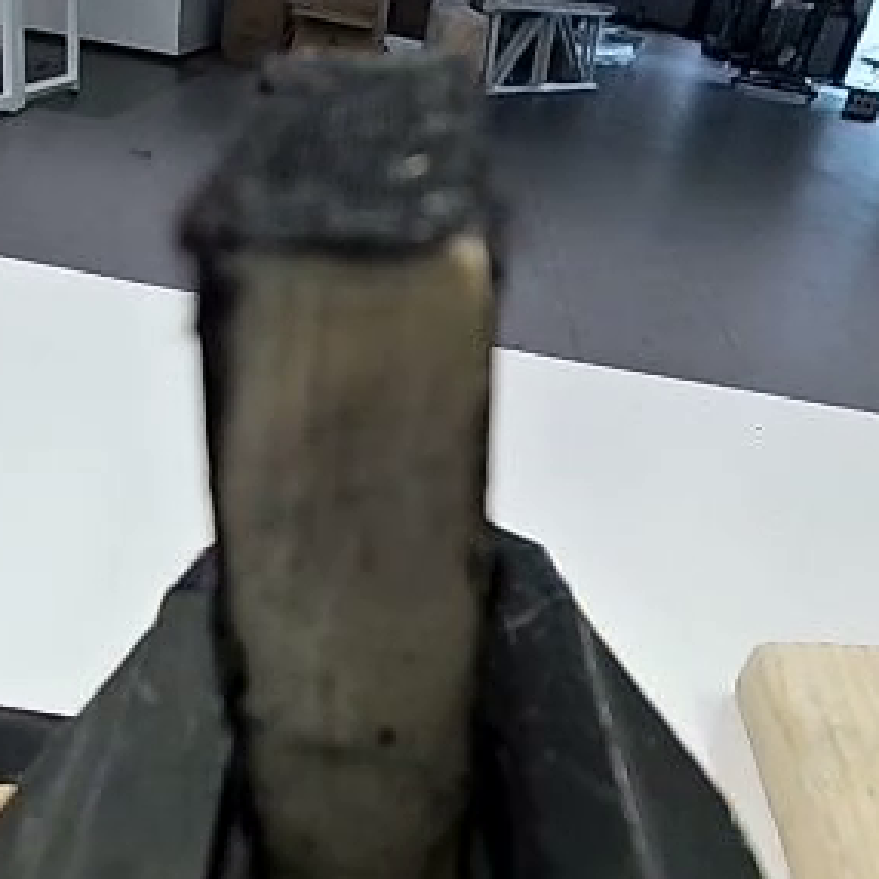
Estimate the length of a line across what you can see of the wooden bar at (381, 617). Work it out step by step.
Physical span ≈ 1.6 cm
Edge pixels: (222, 617), (480, 617)
Span in the image = 480 − 222 = 258 px
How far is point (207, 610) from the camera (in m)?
0.067
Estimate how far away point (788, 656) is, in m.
0.187
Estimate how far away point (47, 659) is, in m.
0.180
